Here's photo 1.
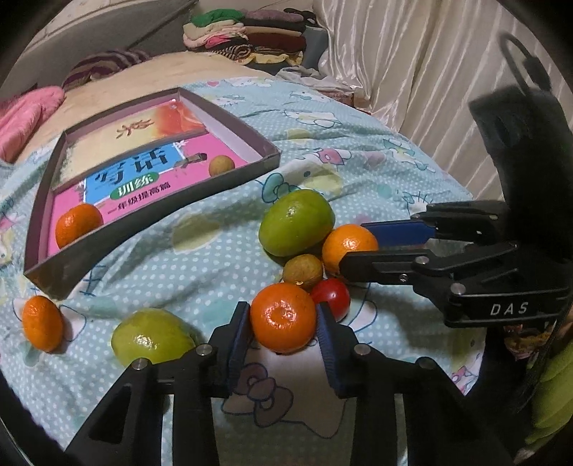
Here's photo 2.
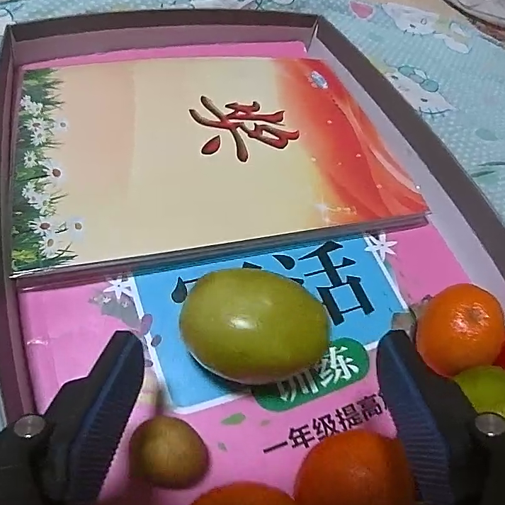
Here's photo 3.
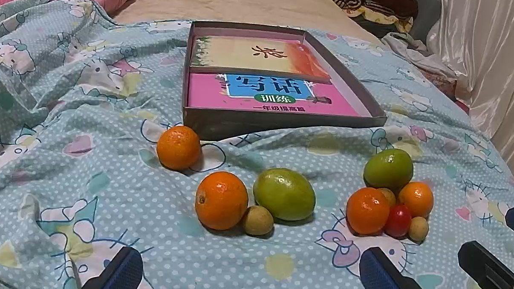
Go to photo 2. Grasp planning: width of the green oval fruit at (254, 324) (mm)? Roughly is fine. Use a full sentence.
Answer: The green oval fruit at (254, 324) measures 50 mm across.
